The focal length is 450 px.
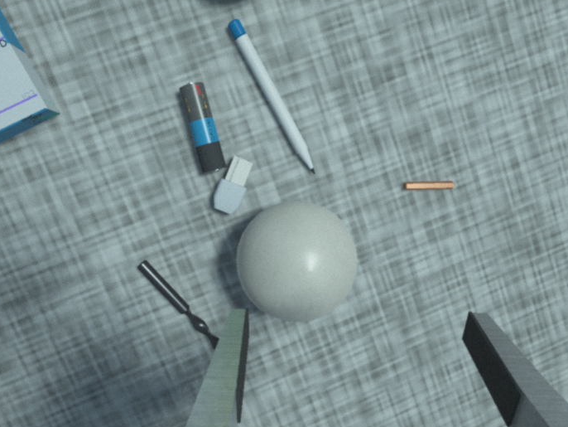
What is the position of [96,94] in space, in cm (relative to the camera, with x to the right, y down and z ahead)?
(-10.7, -6.8, 25.5)

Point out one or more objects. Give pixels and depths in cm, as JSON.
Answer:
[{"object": "pen", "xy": [270, 91], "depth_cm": 26.3}, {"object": "battery", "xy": [202, 127], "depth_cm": 25.3}, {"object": "ball", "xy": [296, 261], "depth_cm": 21.6}, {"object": "plug", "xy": [232, 186], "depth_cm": 26.1}]

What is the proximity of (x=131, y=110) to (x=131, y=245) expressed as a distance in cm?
7.9

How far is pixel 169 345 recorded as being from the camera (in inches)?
10.88

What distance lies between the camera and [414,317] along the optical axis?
30.1 centimetres

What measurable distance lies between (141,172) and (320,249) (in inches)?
4.66

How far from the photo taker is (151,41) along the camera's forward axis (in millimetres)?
258

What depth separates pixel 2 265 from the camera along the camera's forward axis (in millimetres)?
256

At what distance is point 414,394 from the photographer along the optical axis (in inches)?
12.08

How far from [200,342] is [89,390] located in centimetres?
7.2

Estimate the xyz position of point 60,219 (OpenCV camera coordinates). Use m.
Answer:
(-0.129, 0.003, 0.259)

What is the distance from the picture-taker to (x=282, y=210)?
23.3 centimetres

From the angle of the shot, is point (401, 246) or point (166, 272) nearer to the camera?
point (166, 272)

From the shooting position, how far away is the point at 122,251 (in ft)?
0.873

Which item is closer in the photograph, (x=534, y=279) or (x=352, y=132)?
(x=352, y=132)

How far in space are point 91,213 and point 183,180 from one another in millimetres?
56

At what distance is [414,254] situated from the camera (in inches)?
11.68

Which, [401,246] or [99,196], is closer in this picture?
[99,196]
